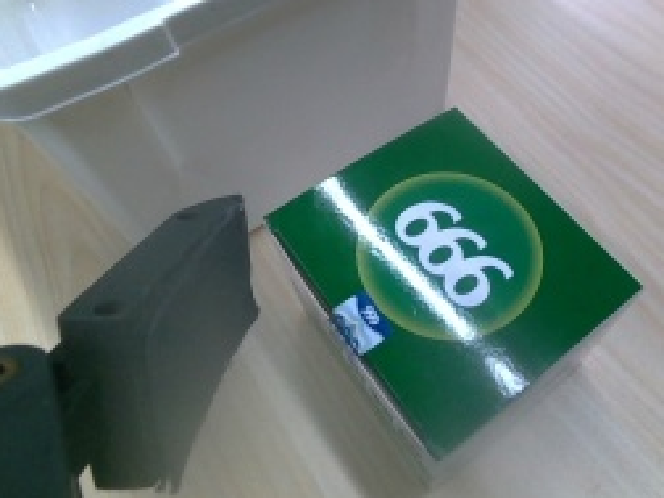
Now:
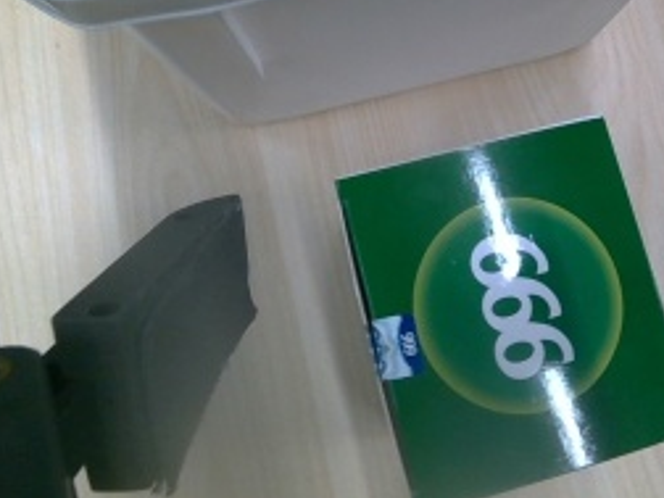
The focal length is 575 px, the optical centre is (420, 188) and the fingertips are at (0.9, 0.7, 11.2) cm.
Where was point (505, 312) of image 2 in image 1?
[441, 259]
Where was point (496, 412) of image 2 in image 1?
[466, 340]
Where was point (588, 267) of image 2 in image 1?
[494, 204]
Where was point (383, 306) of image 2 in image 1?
[337, 295]
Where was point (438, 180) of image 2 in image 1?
[347, 185]
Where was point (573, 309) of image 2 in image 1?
[495, 238]
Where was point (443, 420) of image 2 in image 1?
[424, 365]
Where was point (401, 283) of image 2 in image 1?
[345, 269]
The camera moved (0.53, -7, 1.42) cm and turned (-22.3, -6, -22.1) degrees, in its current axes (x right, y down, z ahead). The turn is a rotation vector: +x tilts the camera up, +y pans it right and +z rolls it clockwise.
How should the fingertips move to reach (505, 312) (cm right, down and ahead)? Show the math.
Same point in image 1: (441, 259)
Lens distortion: small
Without the rotation = (441, 259) rotated by (22.3, 6, 22.1) degrees = (517, 51)
Disparity in y = 51 − 312 = -261 px
Pixels from centre = 51 − 188 = -137 px
Depth = (focal length × move down − pixels from centre × move ahead) ÷ disparity = (575 × (-7) − (-137) × 1.42) ÷ (-261) = (-4025 − (-194.54)) ÷ (-261) = -3830.46 ÷ (-261) = 14.7 cm
Right of the camera = (x − centre x) × depth ÷ focal length = (505 − 420) × 14.7 ÷ 575 = 2.2 cm
Down from the camera = (y − centre y) × depth ÷ focal length = (312 − 188) × 14.7 ÷ 575 = 3.2 cm
Offset = (right, down, depth) − fingertips = (2.2, 3.2, 14.7) − (0.9, 0.7, 11.2) = (1.3, 2.5, 3.5) cm
Is that point where the fingertips would close? no
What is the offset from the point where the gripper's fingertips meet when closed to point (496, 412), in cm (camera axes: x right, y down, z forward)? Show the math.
Same point in image 1: (466, 340)
Lens distortion: small
Without the rotation = (466, 340) rotated by (22.3, 6, 22.1) degrees = (507, 136)
Disparity in y = 136 − 412 = -276 px
Pixels from centre = 136 − 188 = -52 px
Depth = (focal length × move down − pixels from centre × move ahead) ÷ disparity = (575 × (-7) − (-52) × 1.42) ÷ (-276) = (-4025 − (-73.84)) ÷ (-276) = -3951.16 ÷ (-276) = 14.3 cm
Right of the camera = (x − centre x) × depth ÷ focal length = (496 − 420) × 14.3 ÷ 575 = 1.9 cm
Down from the camera = (y − centre y) × depth ÷ focal length = (412 − 188) × 14.3 ÷ 575 = 5.6 cm
Offset = (right, down, depth) − fingertips = (1.9, 5.6, 14.3) − (0.9, 0.7, 11.2) = (1.0, 4.9, 3.1) cm
Is that point where the fingertips would close? no
